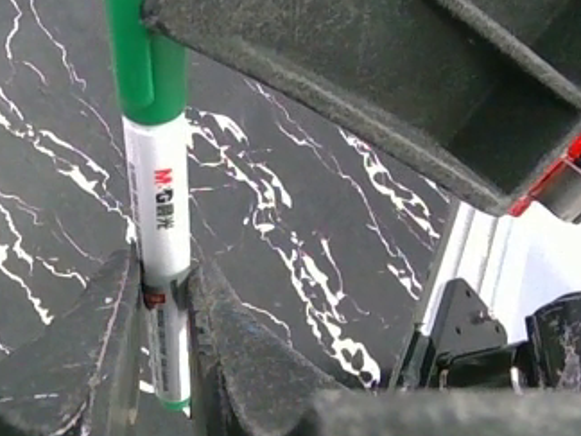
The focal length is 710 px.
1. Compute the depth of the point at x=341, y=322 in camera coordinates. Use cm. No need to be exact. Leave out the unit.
47
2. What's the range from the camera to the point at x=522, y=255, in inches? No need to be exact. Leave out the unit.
27
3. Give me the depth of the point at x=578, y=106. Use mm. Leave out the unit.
125
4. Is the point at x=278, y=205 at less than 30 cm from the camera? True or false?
False
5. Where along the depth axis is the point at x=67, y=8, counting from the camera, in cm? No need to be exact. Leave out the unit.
39
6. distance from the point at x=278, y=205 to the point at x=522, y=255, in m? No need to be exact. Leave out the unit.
0.31
